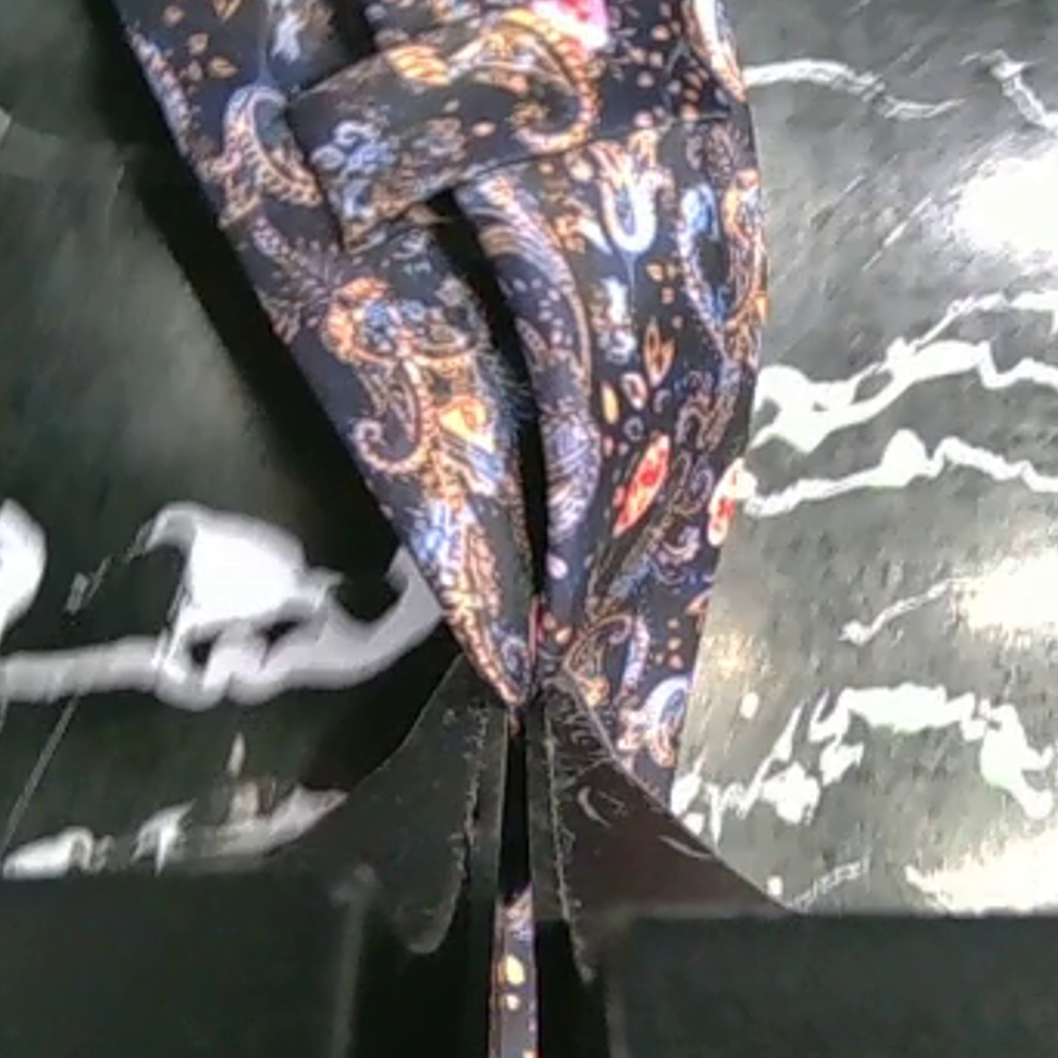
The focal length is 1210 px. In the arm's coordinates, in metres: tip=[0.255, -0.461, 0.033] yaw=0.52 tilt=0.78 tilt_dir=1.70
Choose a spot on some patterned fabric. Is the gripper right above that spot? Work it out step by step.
Patterned fabric: at (425, 10)
Going straight down, the gripper lands at: (488, 659)
Error right in the picture ~ -0.015 m
Error up in the picture ~ 0.076 m
Picture right, in the arm's axes = (cos(yaw), sin(yaw)) = (cos(0.52), sin(0.52)) = (0.868, 0.497)
Picture up, in the arm's axes = (-sin(yaw), cos(yaw)) = (-0.497, 0.868)
Move = error right * picture right + error up * picture up = -0.015 * (0.868, 0.497) + 0.076 * (-0.497, 0.868) = (-0.051, 0.059) m
Target = tip + move = (0.255, -0.461) + (-0.051, 0.059) = (0.204, -0.402) m
Length of the move = sqrt((-0.051)**2 + 0.059**2) = 0.078 m
Lined up (within 0.02 m)? 0.078 >= 0.02, so no
